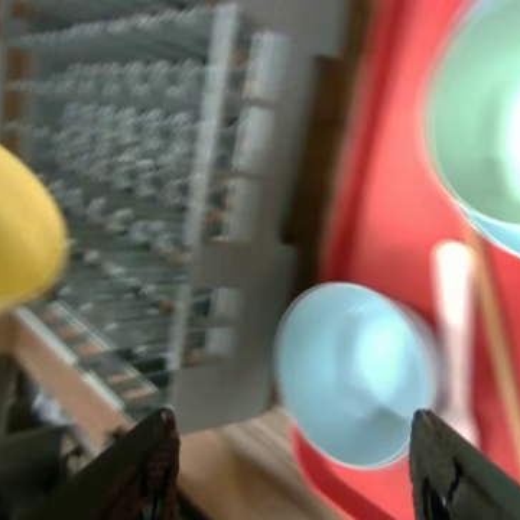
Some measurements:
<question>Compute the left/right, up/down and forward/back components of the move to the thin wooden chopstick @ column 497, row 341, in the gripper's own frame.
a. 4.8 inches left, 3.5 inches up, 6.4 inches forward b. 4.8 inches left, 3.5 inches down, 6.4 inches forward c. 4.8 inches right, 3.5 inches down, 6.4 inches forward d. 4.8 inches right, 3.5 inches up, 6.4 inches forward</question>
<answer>c.</answer>
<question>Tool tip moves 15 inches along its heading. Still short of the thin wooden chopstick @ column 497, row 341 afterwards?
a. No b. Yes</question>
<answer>a.</answer>
